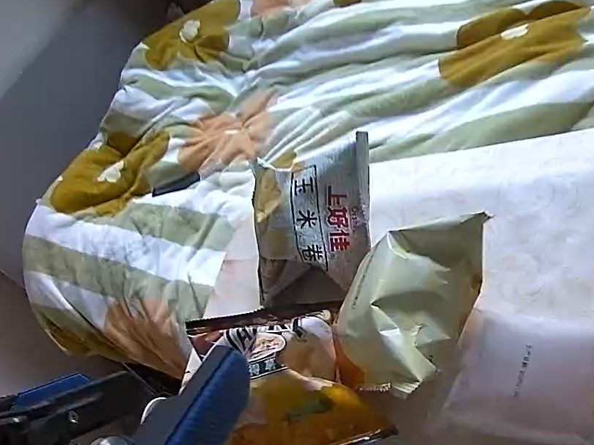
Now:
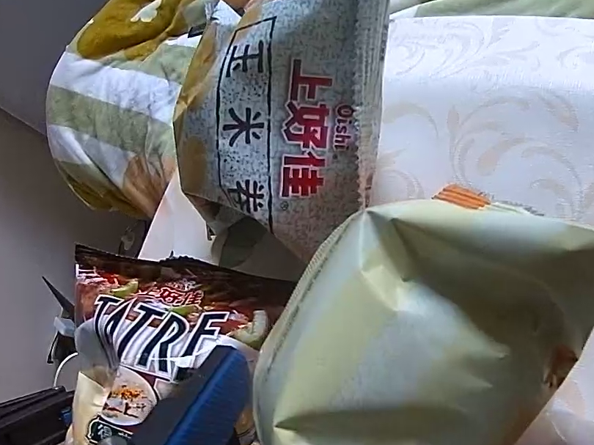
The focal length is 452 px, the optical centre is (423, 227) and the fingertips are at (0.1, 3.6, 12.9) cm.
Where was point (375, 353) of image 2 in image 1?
[403, 274]
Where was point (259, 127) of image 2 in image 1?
[314, 219]
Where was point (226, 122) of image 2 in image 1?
[298, 217]
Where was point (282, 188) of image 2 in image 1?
[330, 247]
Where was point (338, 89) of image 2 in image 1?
[350, 199]
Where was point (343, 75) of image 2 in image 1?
[352, 192]
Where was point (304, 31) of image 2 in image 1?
[331, 171]
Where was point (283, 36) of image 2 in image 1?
[321, 174]
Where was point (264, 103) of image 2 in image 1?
[316, 207]
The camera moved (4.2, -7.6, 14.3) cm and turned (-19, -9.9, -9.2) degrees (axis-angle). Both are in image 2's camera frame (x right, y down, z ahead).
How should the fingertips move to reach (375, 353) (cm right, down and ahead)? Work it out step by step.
Match in image 1: (403, 274)
Lens distortion: small
With the camera's turn undone = (403, 274) rotated by (19, 9.9, 9.2) degrees = (487, 125)
Disparity in y = 125 - 353 = -228 px
Pixels from centre = 125 - 227 = -102 px
Depth = (focal length × move down - pixels from centre × move ahead) / disparity = (452 × (-7.6) - (-102) × 14.3) / (-228) = (-3435.2 - (-1458.6)) / (-228) = -1976.6 / (-228) = 8.7 cm
Right of the camera = (x - centre x) × depth / focal length = (375 - 423) × 8.7 / 452 = -0.9 cm
Down from the camera = (y - centre y) × depth / focal length = (353 - 227) × 8.7 / 452 = 2.4 cm
From the fingertips = (right, down, depth) - fingertips = (-0.9, 2.4, 8.7) - (0.1, 3.6, 12.9) = (-1.0, -1.2, -4.2) cm
Between the fingers? no
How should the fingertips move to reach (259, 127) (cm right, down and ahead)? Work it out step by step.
Match in image 1: (314, 219)
Lens distortion: large, but it mostly cancels out here
With the camera's turn undone = (314, 219) rotated by (19, 9.9, 9.2) degrees = (405, 53)
Disparity in x = 405 - 259 = 146 px
Pixels from centre = 405 - 423 = -18 px
Depth = (focal length × move right - pixels from centre × move ahead) / disparity = (452 × 4.2 - (-18) × 14.3) / 146 = (1898.4 - (-257.4)) / 146 = 2155.8 / 146 = 14.8 cm
Right of the camera ≈ -5.7 cm
Down from the camera ≈ -3.5 cm
From the fingertips = (right, down, depth) - fingertips = (-5.7, -3.5, 14.8) - (0.1, 3.6, 12.9) = (-5.8, -7.1, 1.9) cm
Between the fingers? no
